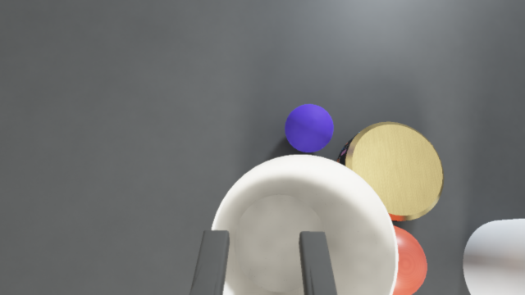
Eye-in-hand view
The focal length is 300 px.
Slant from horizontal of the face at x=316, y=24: 0°
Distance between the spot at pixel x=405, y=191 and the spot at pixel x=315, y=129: 8.8 cm
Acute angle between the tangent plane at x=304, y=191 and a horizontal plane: 82°
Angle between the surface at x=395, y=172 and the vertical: 90°
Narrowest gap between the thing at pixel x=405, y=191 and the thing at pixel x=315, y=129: 1.5 cm
